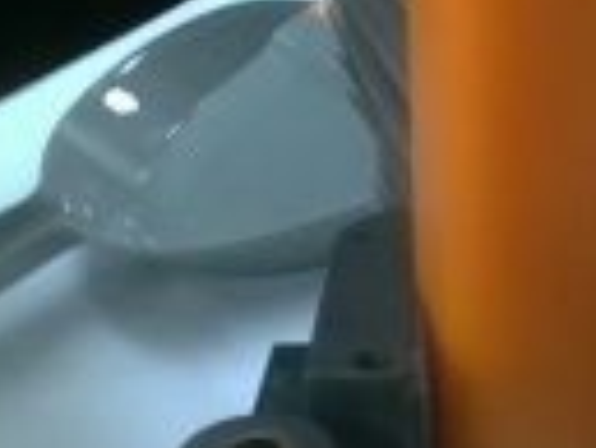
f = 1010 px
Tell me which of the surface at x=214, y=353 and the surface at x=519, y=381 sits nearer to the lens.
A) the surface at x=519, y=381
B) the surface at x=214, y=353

A) the surface at x=519, y=381

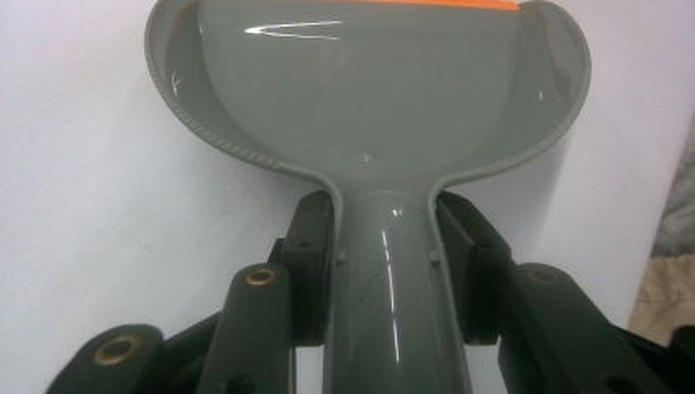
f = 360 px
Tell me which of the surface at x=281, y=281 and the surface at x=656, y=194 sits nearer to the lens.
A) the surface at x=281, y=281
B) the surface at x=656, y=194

A) the surface at x=281, y=281

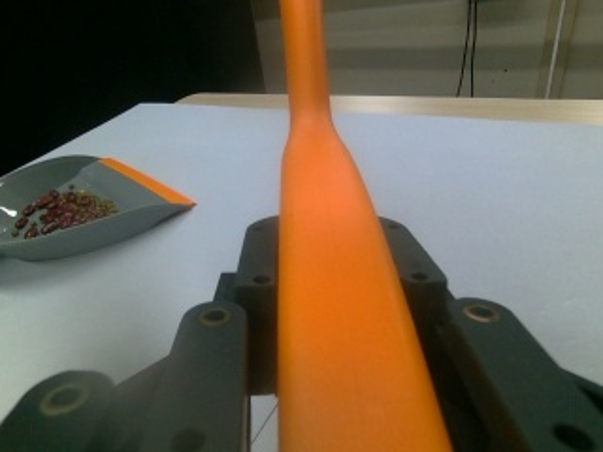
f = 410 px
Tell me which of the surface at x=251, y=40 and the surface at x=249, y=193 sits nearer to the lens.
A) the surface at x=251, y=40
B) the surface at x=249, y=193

B) the surface at x=249, y=193

